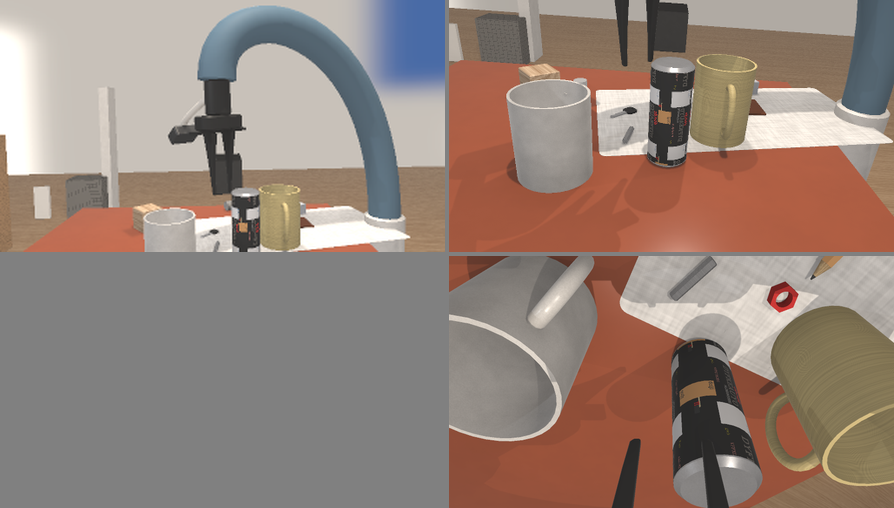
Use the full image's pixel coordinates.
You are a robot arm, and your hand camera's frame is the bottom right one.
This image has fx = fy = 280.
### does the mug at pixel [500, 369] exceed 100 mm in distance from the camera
yes

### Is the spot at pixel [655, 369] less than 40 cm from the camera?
yes

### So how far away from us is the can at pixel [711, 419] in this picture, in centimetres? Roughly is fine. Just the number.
17

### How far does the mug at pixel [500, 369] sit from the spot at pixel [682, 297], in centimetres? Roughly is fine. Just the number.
16

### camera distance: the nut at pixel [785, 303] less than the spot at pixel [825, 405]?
no

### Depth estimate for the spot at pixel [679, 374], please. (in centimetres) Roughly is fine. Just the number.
22

